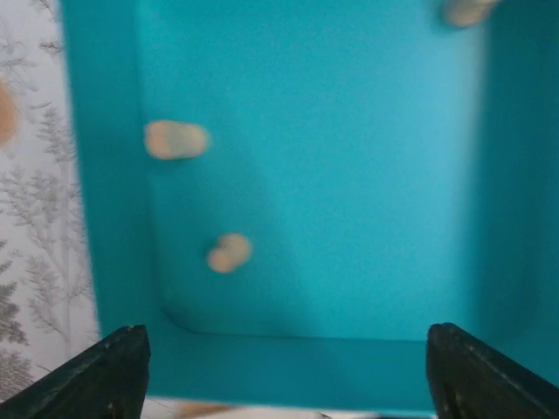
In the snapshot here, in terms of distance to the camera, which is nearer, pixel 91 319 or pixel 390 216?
pixel 390 216

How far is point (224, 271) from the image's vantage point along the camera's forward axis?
0.646 ft

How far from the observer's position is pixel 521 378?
0.062 meters

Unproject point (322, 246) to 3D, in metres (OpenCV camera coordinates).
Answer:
(0.021, 0.018, 0.187)

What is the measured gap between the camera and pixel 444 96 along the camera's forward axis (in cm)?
16.7

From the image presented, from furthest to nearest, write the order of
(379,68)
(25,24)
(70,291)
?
(70,291) → (25,24) → (379,68)

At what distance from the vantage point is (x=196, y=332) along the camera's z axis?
0.673 feet

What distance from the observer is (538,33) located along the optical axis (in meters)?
0.157

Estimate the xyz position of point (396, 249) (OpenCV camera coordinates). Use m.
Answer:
(0.056, 0.019, 0.182)

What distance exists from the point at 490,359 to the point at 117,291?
0.144m

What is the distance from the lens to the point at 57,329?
223mm

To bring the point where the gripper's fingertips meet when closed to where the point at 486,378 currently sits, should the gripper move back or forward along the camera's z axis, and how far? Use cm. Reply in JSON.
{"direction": "back", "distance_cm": 2.9}

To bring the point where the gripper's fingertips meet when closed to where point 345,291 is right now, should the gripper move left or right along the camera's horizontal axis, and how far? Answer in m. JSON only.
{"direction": "right", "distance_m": 0.031}

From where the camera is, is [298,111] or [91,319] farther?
[91,319]

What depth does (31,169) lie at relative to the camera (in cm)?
20.7

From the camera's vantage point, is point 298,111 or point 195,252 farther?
point 195,252

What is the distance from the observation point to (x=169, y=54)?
18.3 cm

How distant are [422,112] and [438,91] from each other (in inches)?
0.44

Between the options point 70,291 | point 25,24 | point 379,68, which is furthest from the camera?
point 70,291

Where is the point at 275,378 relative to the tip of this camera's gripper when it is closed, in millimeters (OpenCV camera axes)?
(-3, 38, 67)

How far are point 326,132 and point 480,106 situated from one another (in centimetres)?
6.9

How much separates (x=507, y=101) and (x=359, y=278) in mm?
104

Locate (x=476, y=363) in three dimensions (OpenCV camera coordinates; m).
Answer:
(0.037, 0.029, 0.070)

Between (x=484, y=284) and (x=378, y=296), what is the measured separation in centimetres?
4.9

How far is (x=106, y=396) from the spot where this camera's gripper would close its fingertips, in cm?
4.2

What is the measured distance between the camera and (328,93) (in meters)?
0.174

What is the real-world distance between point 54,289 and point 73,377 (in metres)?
0.180
